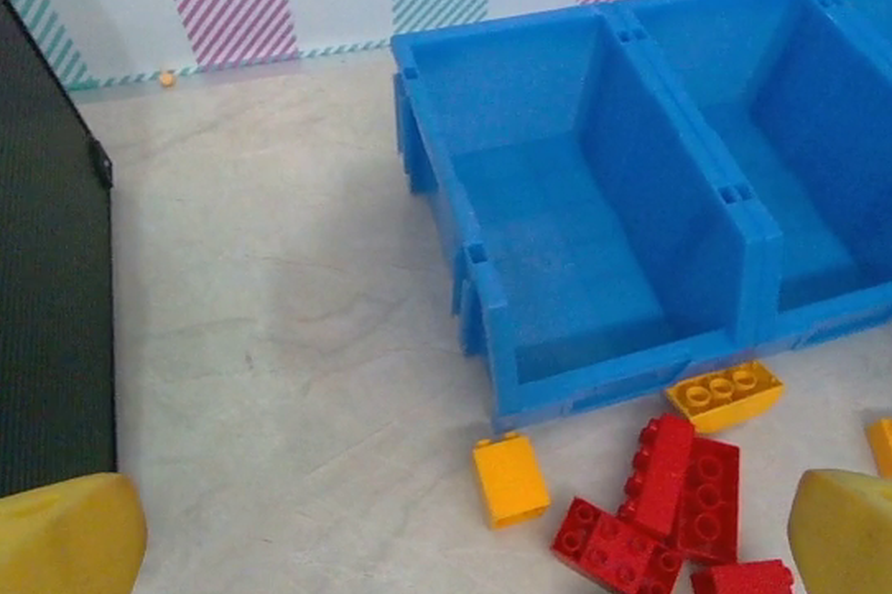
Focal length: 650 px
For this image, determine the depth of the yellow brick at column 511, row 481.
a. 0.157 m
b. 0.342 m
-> b
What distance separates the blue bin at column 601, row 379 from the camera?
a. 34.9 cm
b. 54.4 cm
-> a
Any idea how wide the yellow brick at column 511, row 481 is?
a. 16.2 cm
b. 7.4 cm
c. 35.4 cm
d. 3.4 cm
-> d
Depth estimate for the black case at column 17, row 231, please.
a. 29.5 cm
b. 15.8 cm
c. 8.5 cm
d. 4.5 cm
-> a
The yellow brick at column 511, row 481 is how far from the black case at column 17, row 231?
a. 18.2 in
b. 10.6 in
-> b
